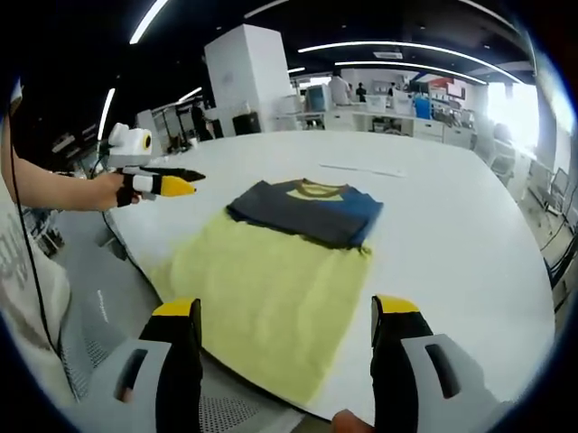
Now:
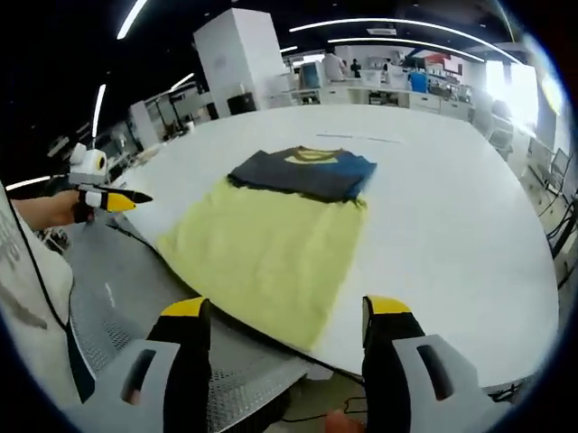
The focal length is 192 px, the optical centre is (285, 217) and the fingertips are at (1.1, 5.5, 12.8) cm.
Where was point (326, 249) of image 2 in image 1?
[328, 300]
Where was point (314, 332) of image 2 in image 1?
[311, 387]
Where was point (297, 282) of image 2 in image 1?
[296, 334]
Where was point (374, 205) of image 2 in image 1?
[379, 252]
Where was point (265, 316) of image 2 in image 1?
[260, 367]
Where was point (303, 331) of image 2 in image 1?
[300, 386]
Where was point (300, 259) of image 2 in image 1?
[299, 310]
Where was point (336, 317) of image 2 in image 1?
[334, 373]
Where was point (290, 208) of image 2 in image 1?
[291, 252]
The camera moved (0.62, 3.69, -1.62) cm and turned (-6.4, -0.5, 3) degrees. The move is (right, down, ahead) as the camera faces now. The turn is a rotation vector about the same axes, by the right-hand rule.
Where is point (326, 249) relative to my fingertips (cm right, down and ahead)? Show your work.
In image 1: (328, 300)
Lens distortion: too large to triangulate
Depth by eye ≈ 25.3 cm
Right of the camera ≈ 5.6 cm
Down from the camera ≈ 4.4 cm
From the fingertips = (right, down, depth) - fingertips = (5.6, 4.4, 25.3) - (1.1, 5.5, 12.8) = (4.5, -1.1, 12.5) cm
Between the fingers? no
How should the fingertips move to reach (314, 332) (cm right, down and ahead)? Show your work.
In image 1: (311, 387)
Lens distortion: too large to triangulate
Depth by eye ≈ 17.2 cm
Right of the camera ≈ 3.0 cm
Down from the camera ≈ 12.0 cm
From the fingertips = (right, down, depth) - fingertips = (3.0, 12.0, 17.2) - (1.1, 5.5, 12.8) = (1.9, 6.5, 4.4) cm
Between the fingers? no
